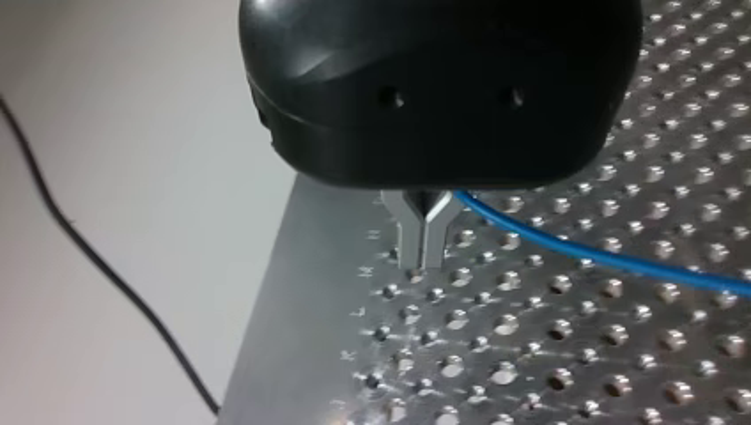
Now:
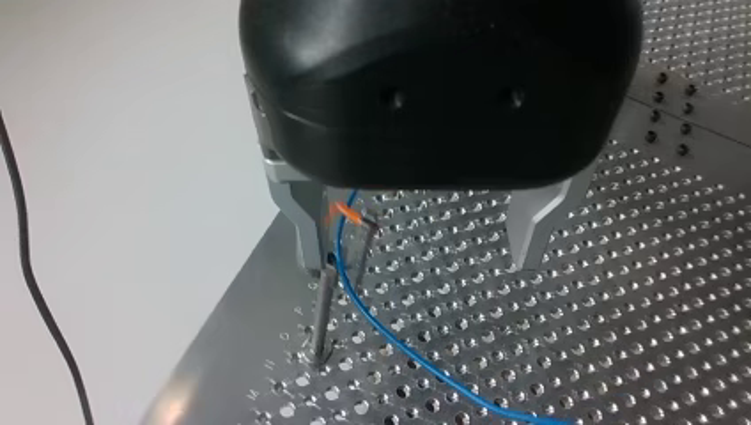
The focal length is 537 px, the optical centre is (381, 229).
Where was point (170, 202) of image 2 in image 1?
[206, 125]
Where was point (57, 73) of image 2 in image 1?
[60, 63]
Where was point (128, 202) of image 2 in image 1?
[162, 142]
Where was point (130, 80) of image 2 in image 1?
[131, 40]
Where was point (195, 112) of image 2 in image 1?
[205, 39]
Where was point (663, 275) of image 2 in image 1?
out of view
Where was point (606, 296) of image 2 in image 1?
out of view
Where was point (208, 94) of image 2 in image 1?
[213, 20]
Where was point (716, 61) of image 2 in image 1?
out of view
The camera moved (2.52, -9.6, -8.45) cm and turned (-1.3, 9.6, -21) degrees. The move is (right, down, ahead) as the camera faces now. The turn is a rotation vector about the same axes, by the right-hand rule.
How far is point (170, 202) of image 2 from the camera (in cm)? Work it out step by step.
Match in image 1: (206, 125)
Lens distortion: small
Without the rotation = (206, 125) rotated by (1.3, -9.6, 21) degrees = (157, 28)
Parallax in y = 28 − 202 = -174 px
Pixels from centre = 28 − 229 = -201 px
Depth = (focal length × move down − pixels from centre × move ahead) ÷ parallax = (537 × (-9.6) − (-201) × (-8.45)) ÷ (-174) = (-5155.2 − 1698.45) ÷ (-174) = -6853.65 ÷ (-174) = 39.4 cm
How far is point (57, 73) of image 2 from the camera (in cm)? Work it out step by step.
Match in image 1: (60, 63)
Lens distortion: small
Without the rotation = (60, 63) rotated by (1.3, -9.6, 21) degrees = (20, -105)
Parallax in y = -105 − 73 = -178 px
Pixels from centre = -105 − 229 = -334 px
Depth = (focal length × move down − pixels from centre × move ahead) ÷ parallax = (537 × (-9.6) − (-334) × (-8.45)) ÷ (-178) = (-5155.2 − 2822.3) ÷ (-178) = -7977.5 ÷ (-178) = 44.8 cm
